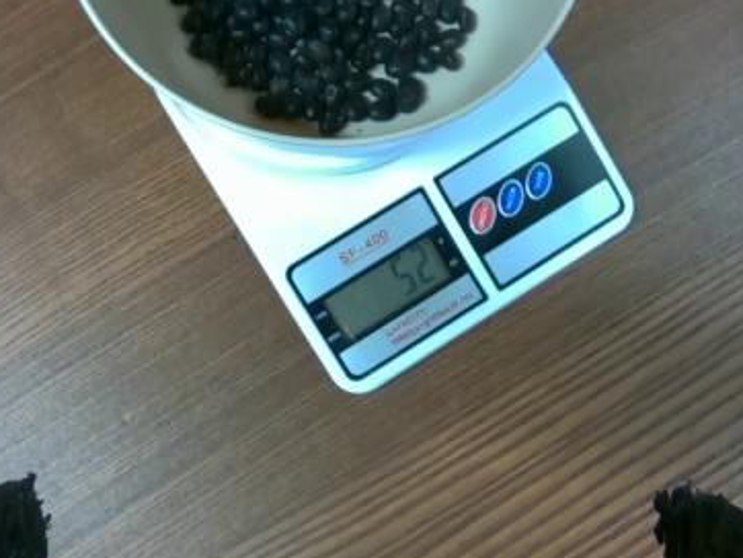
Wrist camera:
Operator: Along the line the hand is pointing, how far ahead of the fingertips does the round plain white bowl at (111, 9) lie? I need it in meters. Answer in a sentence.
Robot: The fingertips would draw even with the round plain white bowl at (111, 9) after a forward move of 0.157 m.
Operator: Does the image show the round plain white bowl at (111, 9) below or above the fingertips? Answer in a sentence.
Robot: The round plain white bowl at (111, 9) appears above the fingertips in the image.
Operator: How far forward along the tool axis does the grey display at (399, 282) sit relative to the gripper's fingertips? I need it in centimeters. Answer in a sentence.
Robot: Depth-wise, along the approach, the grey display at (399, 282) lies in front of the fingers by 18.1 cm.
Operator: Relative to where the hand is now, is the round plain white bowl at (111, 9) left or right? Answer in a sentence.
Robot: To grasp the round plain white bowl at (111, 9), the jaws have to slide left.
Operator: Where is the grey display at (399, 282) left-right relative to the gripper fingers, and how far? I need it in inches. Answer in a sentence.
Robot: The lateral move that lines the hand up with the grey display at (399, 282) is 0.5 in right.
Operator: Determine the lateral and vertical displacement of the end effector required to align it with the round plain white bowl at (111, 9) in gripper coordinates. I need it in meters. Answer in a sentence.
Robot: To line the gripper up with the round plain white bowl at (111, 9) in its own frame, it should move 0.082 m left and 0.059 m up.
